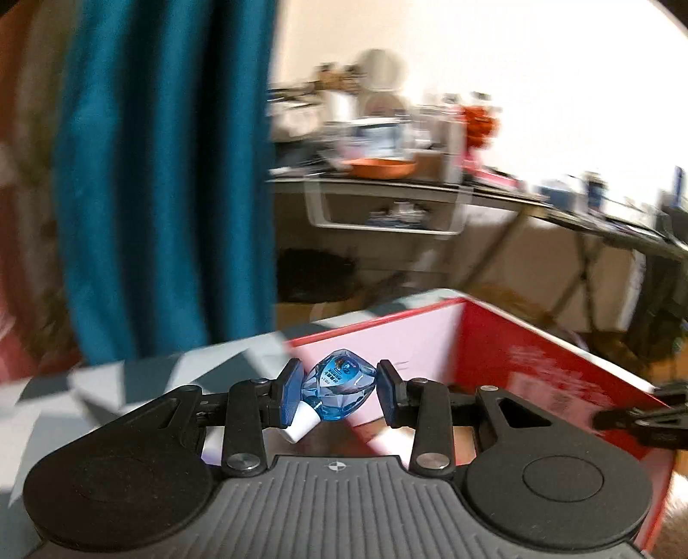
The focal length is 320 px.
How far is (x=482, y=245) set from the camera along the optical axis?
4.093 ft

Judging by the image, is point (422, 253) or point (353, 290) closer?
point (353, 290)

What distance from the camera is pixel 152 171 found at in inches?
13.26

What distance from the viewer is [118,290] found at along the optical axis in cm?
38.2

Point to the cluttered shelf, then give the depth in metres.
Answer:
(387, 186), 0.678 metres

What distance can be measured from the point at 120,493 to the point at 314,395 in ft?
0.302

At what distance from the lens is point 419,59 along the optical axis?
3.035 ft

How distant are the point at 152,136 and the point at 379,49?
977 millimetres

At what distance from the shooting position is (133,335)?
0.422 metres

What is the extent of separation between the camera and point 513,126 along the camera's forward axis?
1.001 metres

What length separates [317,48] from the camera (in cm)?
89.9

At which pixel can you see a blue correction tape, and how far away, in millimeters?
[337, 385], 129 millimeters

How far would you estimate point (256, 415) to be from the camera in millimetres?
78

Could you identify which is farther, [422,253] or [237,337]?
[422,253]

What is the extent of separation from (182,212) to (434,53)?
3.577ft

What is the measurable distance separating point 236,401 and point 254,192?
477mm

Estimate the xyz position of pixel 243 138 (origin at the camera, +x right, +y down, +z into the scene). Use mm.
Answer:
(-148, -235, 443)

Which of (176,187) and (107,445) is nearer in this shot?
(107,445)

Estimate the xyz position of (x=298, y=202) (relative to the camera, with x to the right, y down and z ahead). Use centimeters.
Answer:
(-15.1, -32.7, 117.1)

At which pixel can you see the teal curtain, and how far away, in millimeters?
[163,172], 347 millimeters
